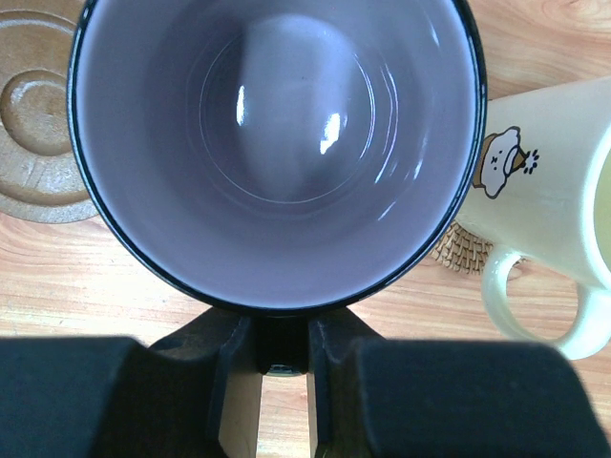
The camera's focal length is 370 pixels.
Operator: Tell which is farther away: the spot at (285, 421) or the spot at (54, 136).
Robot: The spot at (285, 421)
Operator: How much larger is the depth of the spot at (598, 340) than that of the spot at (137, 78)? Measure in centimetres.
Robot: About 4.4 cm
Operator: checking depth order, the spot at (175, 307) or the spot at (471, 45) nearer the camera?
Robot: The spot at (471, 45)
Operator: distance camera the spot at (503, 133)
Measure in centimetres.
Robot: About 15.4 cm
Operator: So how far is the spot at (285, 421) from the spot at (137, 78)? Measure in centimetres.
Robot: About 22.0 cm
